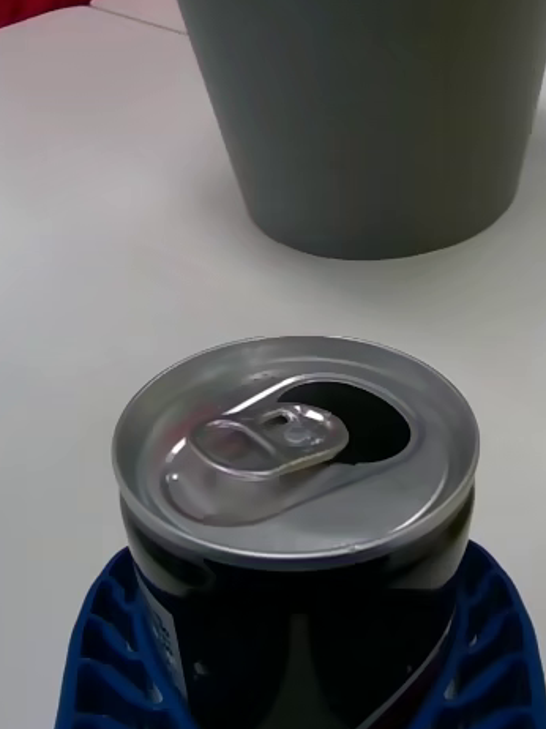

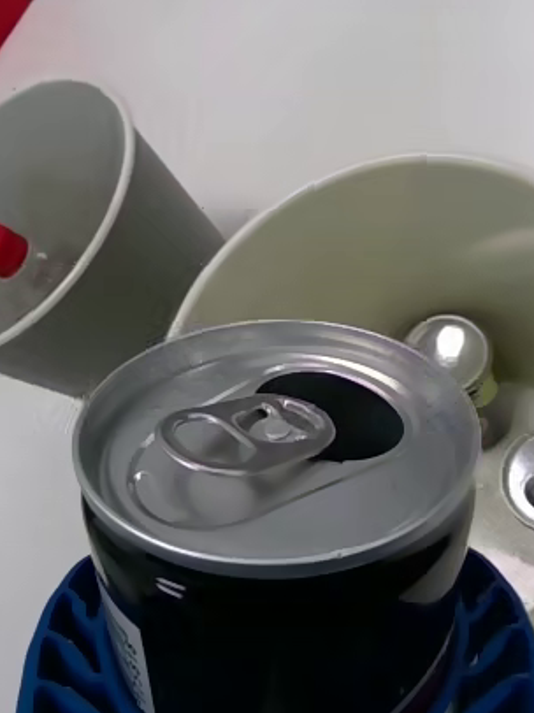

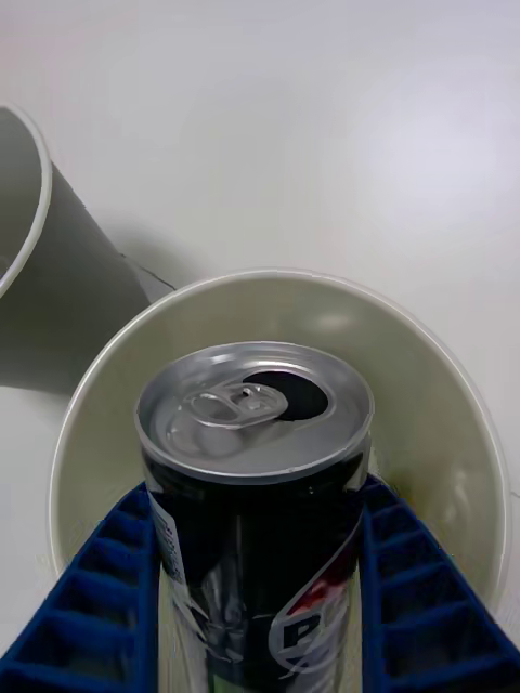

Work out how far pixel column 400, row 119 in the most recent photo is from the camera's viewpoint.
50.0 cm
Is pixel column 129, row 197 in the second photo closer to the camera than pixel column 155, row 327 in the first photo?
No
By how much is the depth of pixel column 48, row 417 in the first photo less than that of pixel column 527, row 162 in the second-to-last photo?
26.8 cm
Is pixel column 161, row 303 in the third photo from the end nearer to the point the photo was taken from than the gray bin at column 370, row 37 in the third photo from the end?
No
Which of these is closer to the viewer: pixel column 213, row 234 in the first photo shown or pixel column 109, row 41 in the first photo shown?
Pixel column 213, row 234 in the first photo shown
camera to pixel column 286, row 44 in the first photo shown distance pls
23.2 cm
